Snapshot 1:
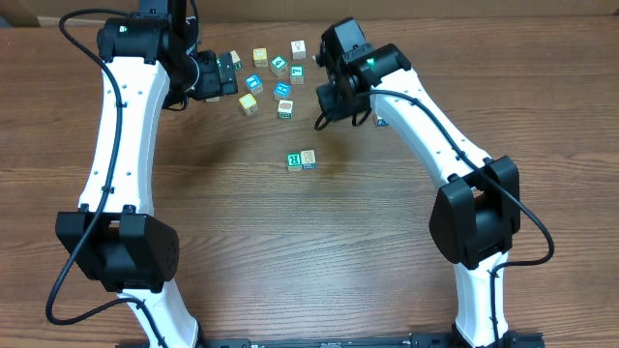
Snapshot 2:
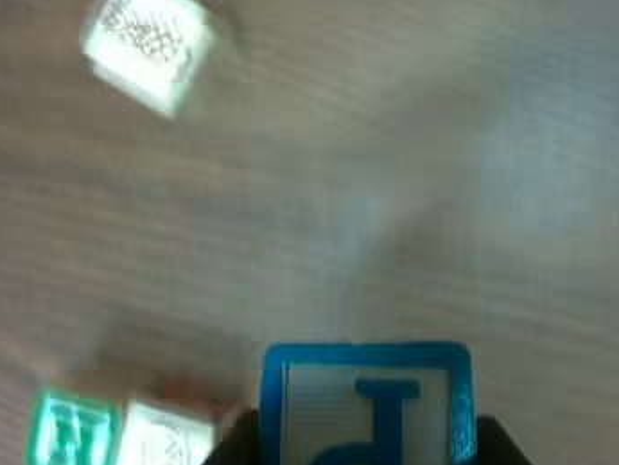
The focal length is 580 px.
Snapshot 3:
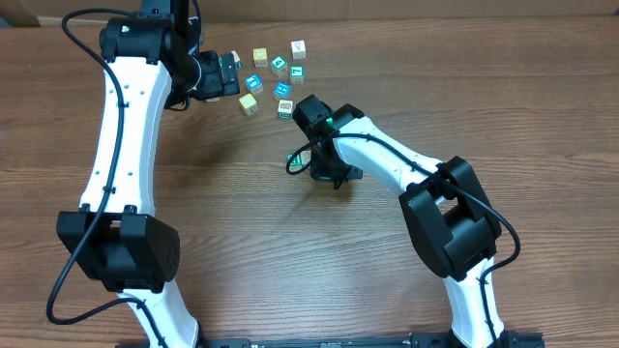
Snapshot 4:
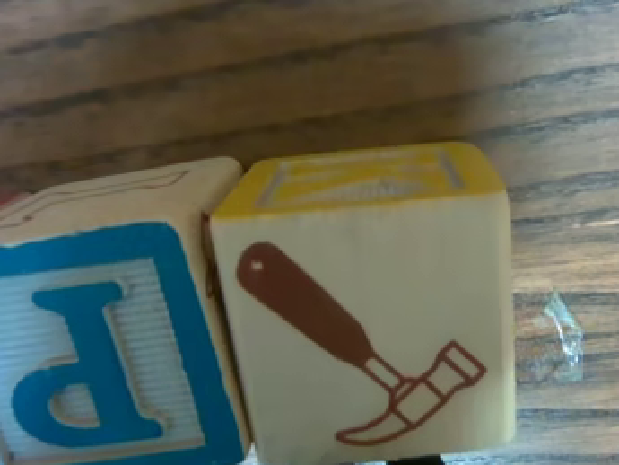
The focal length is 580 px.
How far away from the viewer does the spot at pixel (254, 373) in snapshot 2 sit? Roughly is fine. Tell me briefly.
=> Somewhere near 22 cm.
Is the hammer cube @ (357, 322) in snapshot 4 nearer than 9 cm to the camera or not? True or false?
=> true
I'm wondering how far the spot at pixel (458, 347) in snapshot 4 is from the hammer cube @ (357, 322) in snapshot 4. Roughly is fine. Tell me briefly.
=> Close to 1 cm.
